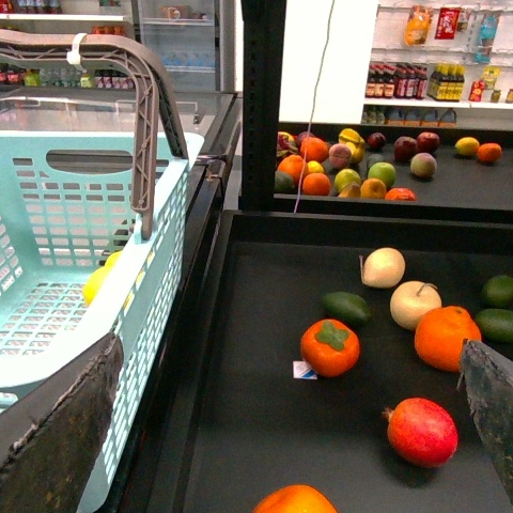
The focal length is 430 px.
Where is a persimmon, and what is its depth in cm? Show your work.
Location: (329, 347)
Endpoints: (310, 326), (351, 369)
Apparent size = √((351 - 310)² + (369 - 326)²) = 59 px
Physical size ≈ 8.4 cm
Distance = focal length · physical size / apparent size = 430 · 8.4 / 59 = 61.2 cm
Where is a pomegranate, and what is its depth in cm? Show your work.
Location: (420, 432)
Endpoints: (393, 446), (451, 418)
Apparent size = √((451 - 393)² + (446 - 418)²) = 64 px
Physical size ≈ 7.5 cm
Distance = focal length · physical size / apparent size = 430 · 7.5 / 64 = 50.4 cm
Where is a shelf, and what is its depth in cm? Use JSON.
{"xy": [254, 288], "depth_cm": 83.2}
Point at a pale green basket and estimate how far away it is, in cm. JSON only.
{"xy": [19, 213], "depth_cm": 52.5}
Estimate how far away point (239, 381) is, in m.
0.629
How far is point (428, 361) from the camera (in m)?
0.653
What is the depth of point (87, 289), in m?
0.457
